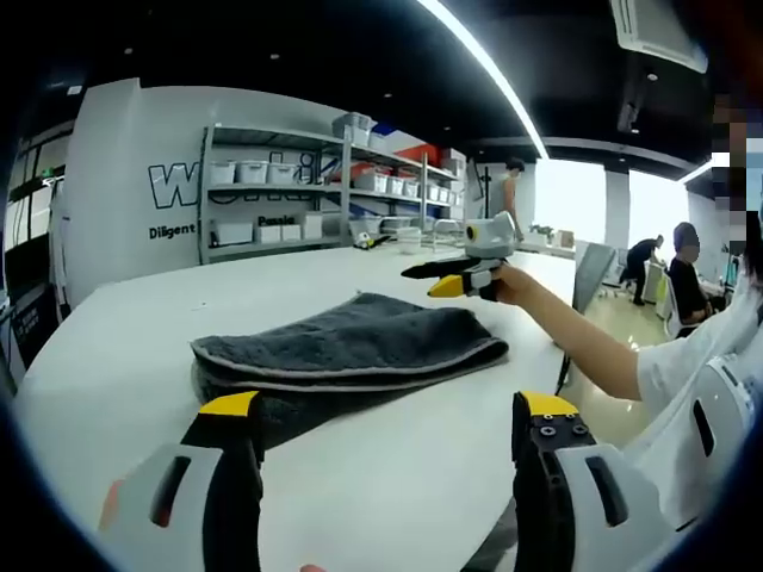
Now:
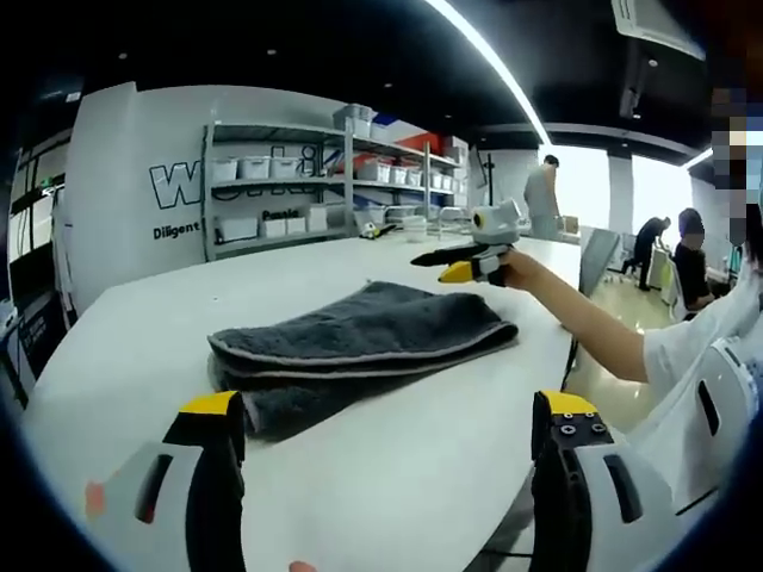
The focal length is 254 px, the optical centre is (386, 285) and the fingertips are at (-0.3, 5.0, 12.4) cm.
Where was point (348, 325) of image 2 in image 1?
[332, 338]
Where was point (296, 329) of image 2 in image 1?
[278, 339]
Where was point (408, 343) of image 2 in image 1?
[390, 359]
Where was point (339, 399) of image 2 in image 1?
[317, 413]
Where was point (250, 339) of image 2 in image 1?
[231, 348]
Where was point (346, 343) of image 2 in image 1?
[329, 356]
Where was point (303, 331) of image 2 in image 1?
[285, 342]
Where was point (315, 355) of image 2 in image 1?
[296, 367]
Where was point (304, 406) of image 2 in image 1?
[282, 419]
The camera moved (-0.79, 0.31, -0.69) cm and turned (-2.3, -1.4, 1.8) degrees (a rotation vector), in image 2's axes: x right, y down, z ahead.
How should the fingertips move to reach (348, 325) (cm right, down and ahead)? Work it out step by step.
In image 1: (332, 338)
Lens distortion: small
Corrected for the turn = (332, 338) rotated by (2.3, 1.4, -1.8) degrees = (340, 329)
Shift in x = 340 − 348 = -8 px, too small to triangulate
Depth by eye ≈ 26.3 cm
Right of the camera = (x − centre x) × depth ÷ focal length = (348 − 386) × 26.3 ÷ 254 = -3.9 cm
Down from the camera = (y − centre y) × depth ÷ focal length = (325 − 285) × 26.3 ÷ 254 = 4.1 cm
From the fingertips = (right, down, depth) − fingertips = (-3.9, 4.1, 26.3) − (-0.3, 5.0, 12.4) = (-3.6, -0.9, 13.9) cm
Between the fingers? no
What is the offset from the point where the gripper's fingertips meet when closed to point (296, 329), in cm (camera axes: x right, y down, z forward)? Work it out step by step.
In image 1: (278, 339)
Lens distortion: small
Corrected for the turn = (278, 339) rotated by (2.3, 1.4, -1.8) degrees = (288, 331)
Shift in x = 288 − 296 = -8 px, too small to triangulate
Depth by eye ≈ 24.7 cm
Right of the camera ≈ -9.3 cm
Down from the camera ≈ 4.5 cm
From the fingertips = (right, down, depth) − fingertips = (-9.3, 4.5, 24.7) − (-0.3, 5.0, 12.4) = (-9.0, -0.5, 12.3) cm
Between the fingers? no
